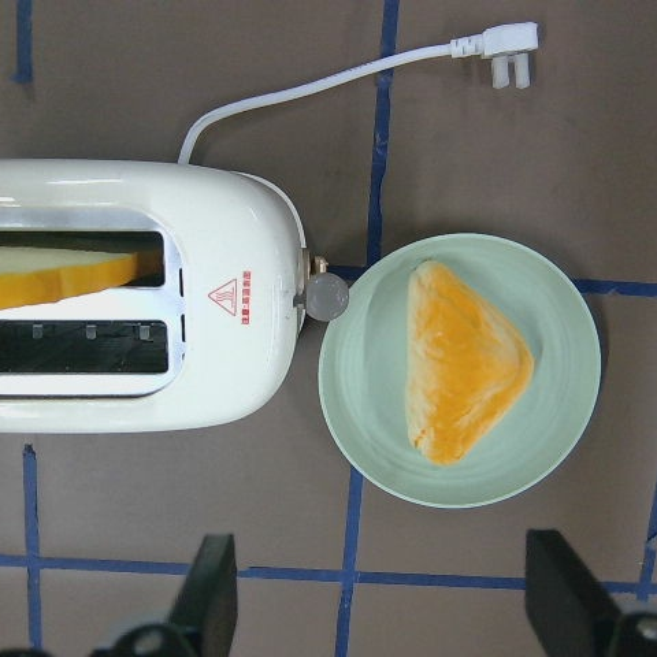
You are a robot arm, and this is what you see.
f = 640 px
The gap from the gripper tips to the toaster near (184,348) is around 0.173 m.
